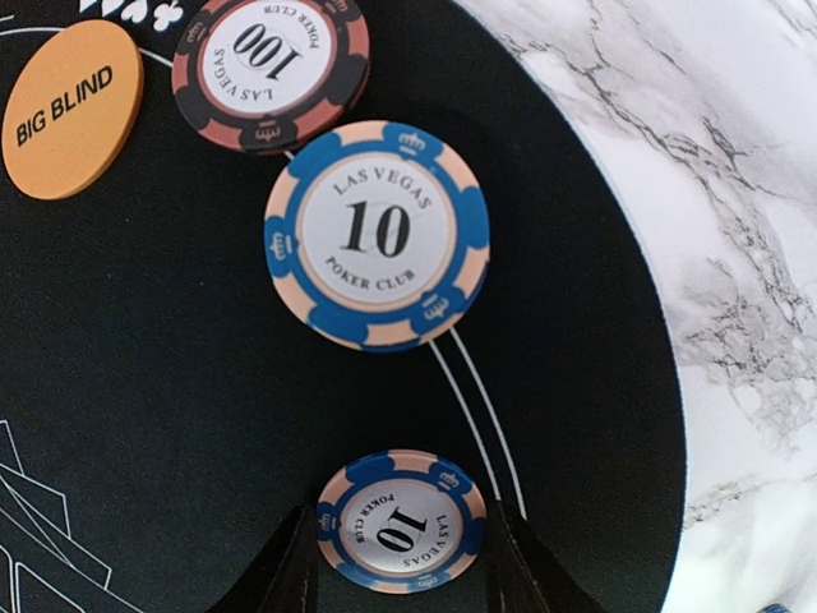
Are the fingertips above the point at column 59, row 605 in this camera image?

Yes.

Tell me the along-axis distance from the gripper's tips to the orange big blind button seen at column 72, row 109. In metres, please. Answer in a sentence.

Projected onto the approach axis, the distance from the fingertips to the orange big blind button seen at column 72, row 109 comes to 0.033 metres.

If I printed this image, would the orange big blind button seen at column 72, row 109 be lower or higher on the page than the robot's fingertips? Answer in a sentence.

The orange big blind button seen at column 72, row 109 is higher in the image.

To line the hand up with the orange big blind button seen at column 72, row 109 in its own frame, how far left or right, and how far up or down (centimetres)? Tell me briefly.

Go 8.2 centimetres to the left and 9.5 centimetres up.

